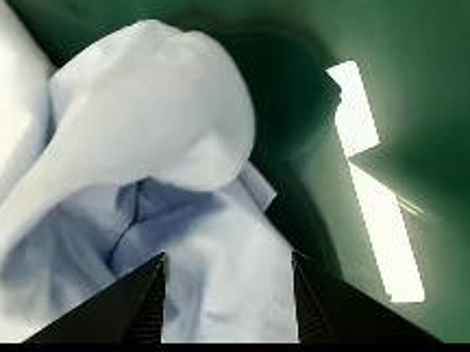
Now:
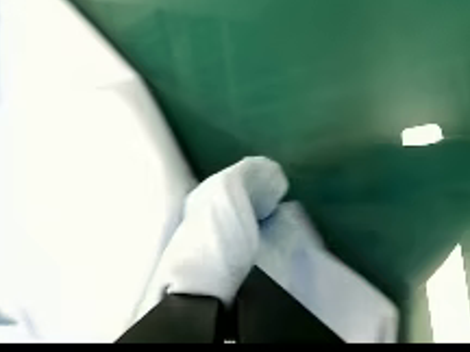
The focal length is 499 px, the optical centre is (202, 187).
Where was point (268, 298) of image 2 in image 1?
on the gripper
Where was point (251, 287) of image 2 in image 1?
on the gripper
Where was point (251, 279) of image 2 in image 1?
on the gripper
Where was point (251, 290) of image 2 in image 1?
on the gripper
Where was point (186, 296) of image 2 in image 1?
on the gripper
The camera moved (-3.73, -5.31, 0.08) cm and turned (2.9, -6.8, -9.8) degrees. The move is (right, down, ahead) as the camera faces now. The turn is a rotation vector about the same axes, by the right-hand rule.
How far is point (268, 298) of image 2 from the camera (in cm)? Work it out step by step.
In image 1: it moves with the camera, so can't triangulate
Depth ~ 12.6 cm
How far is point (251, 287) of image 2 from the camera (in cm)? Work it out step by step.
In image 1: it moves with the camera, so can't triangulate
Depth ~ 13.4 cm
